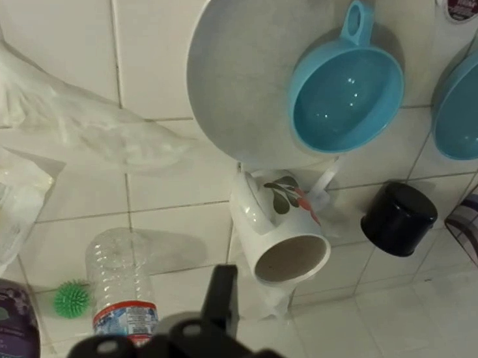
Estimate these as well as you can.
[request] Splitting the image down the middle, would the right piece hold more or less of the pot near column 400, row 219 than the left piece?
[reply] more
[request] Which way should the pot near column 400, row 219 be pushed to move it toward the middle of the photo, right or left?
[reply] left
